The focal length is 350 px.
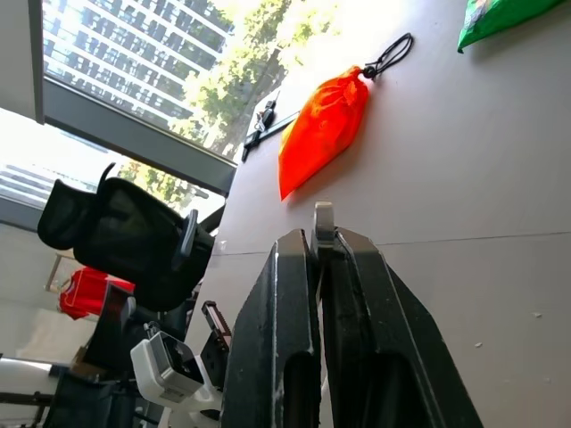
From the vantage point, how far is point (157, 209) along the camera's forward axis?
4.091 feet

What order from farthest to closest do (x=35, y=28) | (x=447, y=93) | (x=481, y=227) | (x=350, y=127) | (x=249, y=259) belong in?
(x=35, y=28) > (x=249, y=259) > (x=350, y=127) > (x=447, y=93) > (x=481, y=227)

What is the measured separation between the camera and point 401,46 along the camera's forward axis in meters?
0.463

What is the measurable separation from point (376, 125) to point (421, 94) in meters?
0.065

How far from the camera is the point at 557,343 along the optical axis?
0.212 meters

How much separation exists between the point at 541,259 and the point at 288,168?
1.134 feet

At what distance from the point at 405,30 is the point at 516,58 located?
0.647 ft

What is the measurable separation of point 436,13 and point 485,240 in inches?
12.24

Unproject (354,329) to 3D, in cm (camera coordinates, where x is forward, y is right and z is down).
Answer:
(6.3, 1.3, 2.0)

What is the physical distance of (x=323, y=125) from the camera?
18.09 inches

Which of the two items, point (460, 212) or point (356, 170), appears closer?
point (460, 212)

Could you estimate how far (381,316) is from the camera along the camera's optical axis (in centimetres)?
6.2

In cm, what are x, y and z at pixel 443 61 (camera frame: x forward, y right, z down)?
(38.6, 17.8, -17.5)

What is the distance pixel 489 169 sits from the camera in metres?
0.291

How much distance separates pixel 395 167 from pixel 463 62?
0.125 metres

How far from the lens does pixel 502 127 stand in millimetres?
297

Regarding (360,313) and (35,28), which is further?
(35,28)

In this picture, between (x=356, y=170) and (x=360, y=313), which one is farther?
(x=356, y=170)

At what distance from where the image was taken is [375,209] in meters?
0.389

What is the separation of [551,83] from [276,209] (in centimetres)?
40.4

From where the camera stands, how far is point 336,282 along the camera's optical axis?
0.238ft

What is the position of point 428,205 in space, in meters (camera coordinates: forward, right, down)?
(0.330, 0.136, -0.012)

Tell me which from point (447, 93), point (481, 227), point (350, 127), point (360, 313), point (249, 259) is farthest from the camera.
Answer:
point (249, 259)
